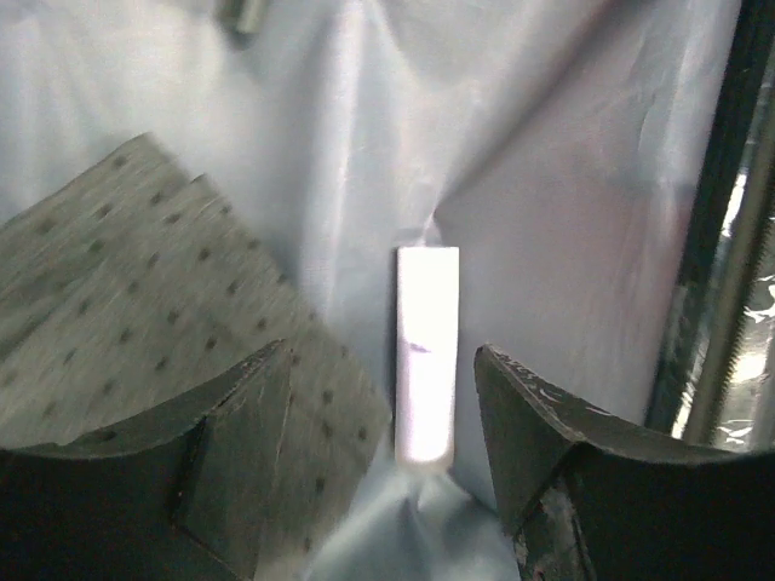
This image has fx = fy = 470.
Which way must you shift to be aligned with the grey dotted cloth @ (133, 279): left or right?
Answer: Left
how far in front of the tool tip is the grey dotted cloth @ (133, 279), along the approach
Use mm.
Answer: About 54 millimeters
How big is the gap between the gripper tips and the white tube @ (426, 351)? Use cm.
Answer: About 9.4 centimeters
